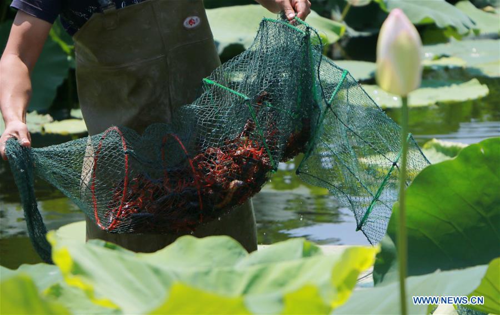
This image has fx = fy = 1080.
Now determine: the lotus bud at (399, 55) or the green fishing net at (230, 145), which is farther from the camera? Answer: the green fishing net
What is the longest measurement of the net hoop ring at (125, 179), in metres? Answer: approximately 0.3 m
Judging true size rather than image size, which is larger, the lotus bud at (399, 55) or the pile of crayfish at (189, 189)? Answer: the pile of crayfish
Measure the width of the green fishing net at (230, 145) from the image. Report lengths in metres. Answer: approximately 0.4 m
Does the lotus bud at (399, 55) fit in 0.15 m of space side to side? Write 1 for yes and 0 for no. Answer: 1
